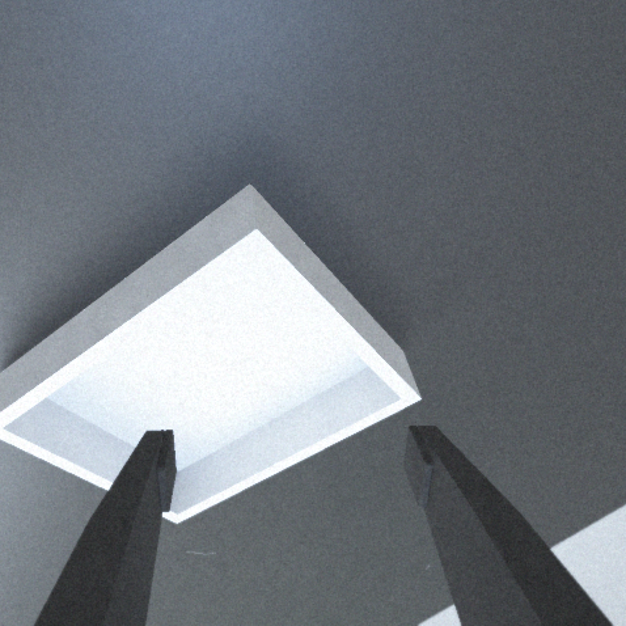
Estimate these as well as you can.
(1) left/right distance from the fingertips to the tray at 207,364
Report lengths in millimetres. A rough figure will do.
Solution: left by 26
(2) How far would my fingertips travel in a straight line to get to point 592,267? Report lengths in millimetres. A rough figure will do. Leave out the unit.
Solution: 126
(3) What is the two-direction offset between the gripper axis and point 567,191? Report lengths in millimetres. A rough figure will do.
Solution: right by 87, up by 57
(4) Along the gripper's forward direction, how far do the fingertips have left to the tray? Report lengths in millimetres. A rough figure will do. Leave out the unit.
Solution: 58
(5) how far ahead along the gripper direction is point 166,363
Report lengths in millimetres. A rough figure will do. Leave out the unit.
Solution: 56
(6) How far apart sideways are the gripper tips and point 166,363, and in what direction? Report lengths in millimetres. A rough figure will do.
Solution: left by 41
